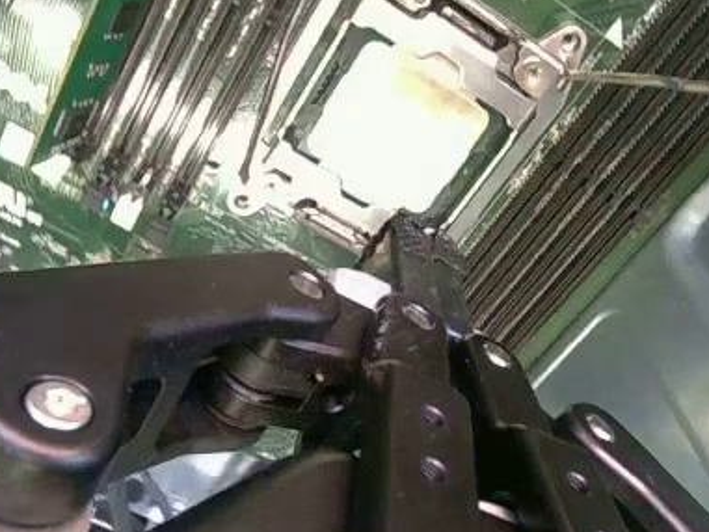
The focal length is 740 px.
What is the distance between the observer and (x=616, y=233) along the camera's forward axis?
0.782 ft

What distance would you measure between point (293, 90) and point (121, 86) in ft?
0.16

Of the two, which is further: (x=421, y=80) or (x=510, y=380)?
(x=421, y=80)

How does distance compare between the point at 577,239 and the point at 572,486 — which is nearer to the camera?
the point at 572,486

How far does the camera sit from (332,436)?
0.339 ft

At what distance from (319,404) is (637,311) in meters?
0.15

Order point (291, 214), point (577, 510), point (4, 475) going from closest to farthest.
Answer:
point (4, 475) < point (577, 510) < point (291, 214)

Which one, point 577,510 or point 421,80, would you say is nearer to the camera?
point 577,510

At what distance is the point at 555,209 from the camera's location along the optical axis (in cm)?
23.5

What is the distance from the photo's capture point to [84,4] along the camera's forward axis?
0.21 m

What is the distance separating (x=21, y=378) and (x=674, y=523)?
0.09 meters

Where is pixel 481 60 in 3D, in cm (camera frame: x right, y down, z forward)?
(3.5, -5.7, 21.0)

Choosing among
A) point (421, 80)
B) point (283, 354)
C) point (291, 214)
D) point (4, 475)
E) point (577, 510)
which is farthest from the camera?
point (291, 214)

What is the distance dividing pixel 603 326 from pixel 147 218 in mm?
151

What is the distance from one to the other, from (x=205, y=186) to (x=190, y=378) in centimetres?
13.7

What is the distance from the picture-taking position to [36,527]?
6.7cm

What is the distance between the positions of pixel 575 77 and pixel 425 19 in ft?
0.15

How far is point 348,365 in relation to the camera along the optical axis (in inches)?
4.43

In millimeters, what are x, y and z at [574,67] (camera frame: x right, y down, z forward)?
(63, -57, 215)

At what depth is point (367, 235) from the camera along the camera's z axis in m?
0.24

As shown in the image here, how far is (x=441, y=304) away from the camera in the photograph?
0.14 m

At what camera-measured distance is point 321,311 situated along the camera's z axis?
11.2cm

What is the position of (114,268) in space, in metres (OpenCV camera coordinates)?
(-0.030, 0.000, 0.093)
